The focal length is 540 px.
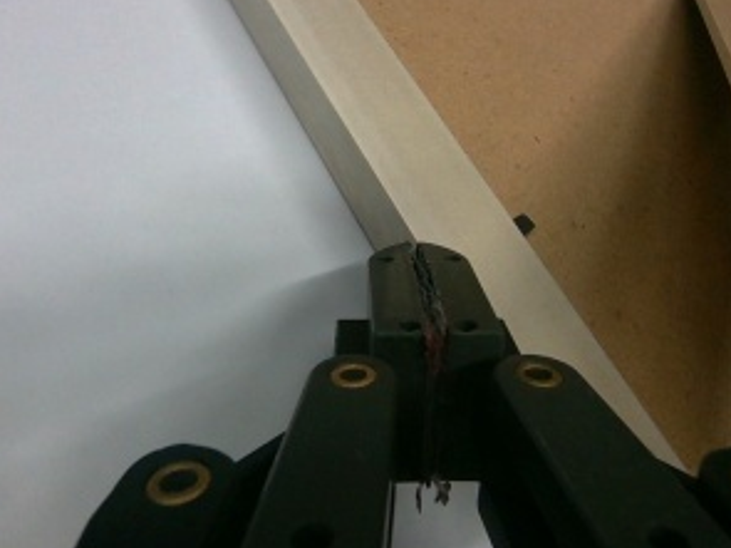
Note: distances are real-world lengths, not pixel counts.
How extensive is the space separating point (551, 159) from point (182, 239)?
106 mm

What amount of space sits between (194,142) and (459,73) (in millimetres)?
82

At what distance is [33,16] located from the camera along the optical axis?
0.140 metres

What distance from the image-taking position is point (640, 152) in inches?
6.68

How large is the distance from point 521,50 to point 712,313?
0.098 m

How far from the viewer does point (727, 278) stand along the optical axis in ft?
0.516

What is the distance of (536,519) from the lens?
2.59 inches

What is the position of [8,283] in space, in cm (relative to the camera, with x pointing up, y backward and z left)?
(-0.2, -11.1, 7.4)

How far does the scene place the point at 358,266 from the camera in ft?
0.389

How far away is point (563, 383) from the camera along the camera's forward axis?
0.070m

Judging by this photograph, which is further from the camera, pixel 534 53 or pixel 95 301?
pixel 534 53

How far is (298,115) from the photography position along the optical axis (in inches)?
5.70

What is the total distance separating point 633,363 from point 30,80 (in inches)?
6.43

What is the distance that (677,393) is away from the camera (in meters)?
0.129

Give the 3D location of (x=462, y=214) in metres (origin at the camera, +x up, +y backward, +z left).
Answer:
(0.013, -0.115, -0.021)

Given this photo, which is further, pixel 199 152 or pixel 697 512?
pixel 199 152

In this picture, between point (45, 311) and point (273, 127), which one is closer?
point (45, 311)

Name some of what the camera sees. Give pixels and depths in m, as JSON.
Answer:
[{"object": "pale rail", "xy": [385, 162], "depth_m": 0.115}]
